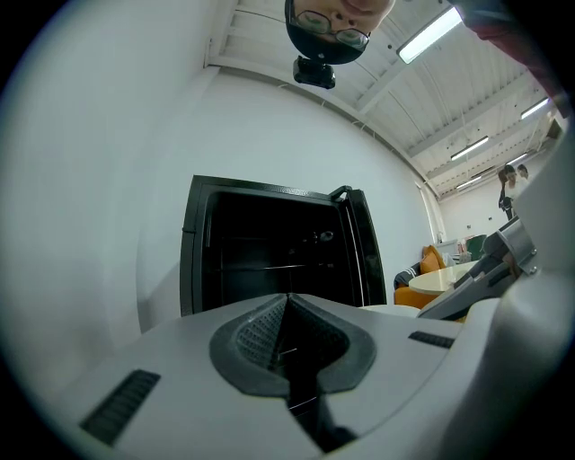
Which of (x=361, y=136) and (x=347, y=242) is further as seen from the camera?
(x=361, y=136)

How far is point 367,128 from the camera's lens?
141.4cm

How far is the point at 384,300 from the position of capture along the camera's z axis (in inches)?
9.99

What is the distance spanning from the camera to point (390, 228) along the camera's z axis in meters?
1.050

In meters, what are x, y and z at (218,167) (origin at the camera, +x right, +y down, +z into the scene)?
(-0.342, -0.310, 0.615)

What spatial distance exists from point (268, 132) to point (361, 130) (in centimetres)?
134.3

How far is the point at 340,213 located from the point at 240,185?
275 millimetres

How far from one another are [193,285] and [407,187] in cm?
232.2

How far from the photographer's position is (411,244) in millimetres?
1183

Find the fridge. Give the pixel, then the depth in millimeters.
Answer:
(269, 242), 586 millimeters

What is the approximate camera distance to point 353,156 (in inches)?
42.20

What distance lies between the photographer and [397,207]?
1.195 metres

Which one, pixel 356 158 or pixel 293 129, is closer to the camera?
pixel 293 129

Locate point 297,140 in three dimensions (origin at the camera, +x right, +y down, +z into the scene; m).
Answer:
(0.082, -0.614, 0.849)

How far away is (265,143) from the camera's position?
0.745 meters

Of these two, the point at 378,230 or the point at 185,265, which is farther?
the point at 378,230

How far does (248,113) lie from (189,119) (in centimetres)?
38.9

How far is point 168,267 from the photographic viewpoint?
1.449ft
